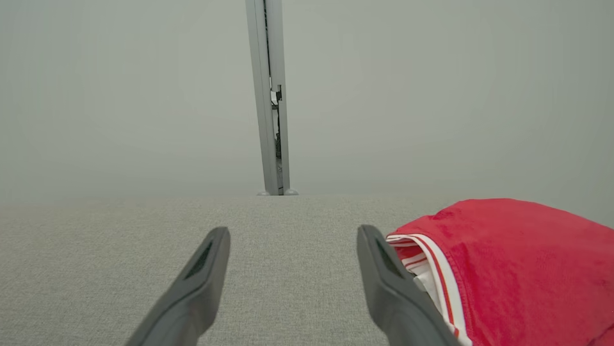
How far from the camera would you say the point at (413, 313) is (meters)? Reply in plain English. Approximately 0.072 meters.
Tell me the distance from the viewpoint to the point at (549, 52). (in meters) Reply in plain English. Estimated at 0.717 meters.
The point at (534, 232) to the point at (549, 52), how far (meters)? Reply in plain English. The distance is about 0.604 meters.
